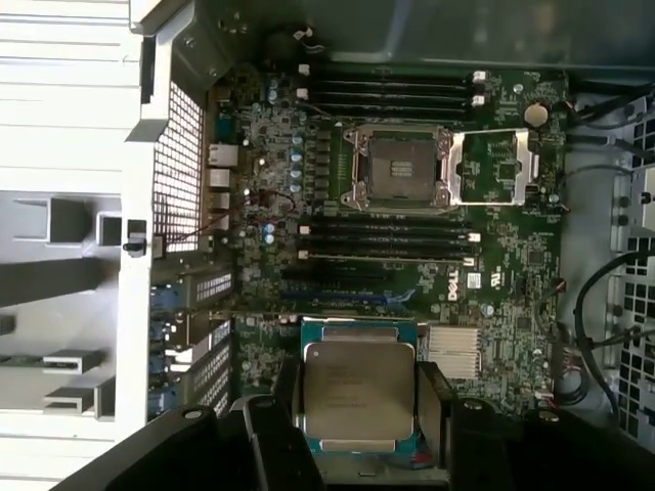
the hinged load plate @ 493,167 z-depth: 35.2cm
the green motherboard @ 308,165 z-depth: 35.4cm
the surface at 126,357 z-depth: 20.9cm
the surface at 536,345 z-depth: 35.5cm
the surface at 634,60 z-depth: 33.1cm
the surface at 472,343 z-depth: 35.1cm
